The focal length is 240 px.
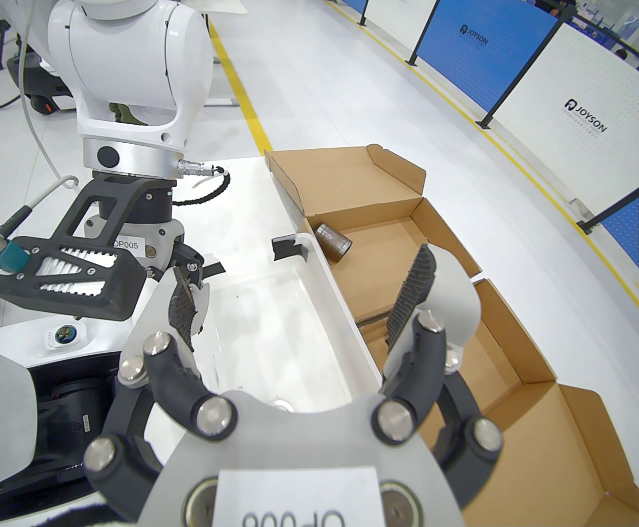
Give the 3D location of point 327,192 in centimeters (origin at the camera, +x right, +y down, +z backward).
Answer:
(4.5, -14.2, -53.4)

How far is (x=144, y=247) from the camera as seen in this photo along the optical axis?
0.208 metres

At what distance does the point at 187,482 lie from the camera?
49mm

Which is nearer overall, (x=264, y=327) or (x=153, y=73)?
(x=153, y=73)

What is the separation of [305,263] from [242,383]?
213 millimetres

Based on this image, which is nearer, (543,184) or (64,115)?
(64,115)

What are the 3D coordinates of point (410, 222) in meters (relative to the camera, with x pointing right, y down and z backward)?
(0.257, -0.085, -0.591)

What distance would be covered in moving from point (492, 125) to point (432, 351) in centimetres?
348.0

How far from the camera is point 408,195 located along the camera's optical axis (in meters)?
0.556

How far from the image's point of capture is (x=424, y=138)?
6.832 feet

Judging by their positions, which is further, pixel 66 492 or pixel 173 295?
pixel 66 492

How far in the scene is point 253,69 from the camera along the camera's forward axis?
7.223 ft

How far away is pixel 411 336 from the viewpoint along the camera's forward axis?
8.0 centimetres

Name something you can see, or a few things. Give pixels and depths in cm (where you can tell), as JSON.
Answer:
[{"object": "white table", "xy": [244, 210], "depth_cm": 51.9}, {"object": "clear bin", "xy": [327, 289]}]

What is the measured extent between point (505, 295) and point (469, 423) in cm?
173.8

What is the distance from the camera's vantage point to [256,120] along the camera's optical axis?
178.6 centimetres

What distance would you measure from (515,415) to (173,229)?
0.548 m

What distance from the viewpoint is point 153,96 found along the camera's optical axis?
0.174 meters
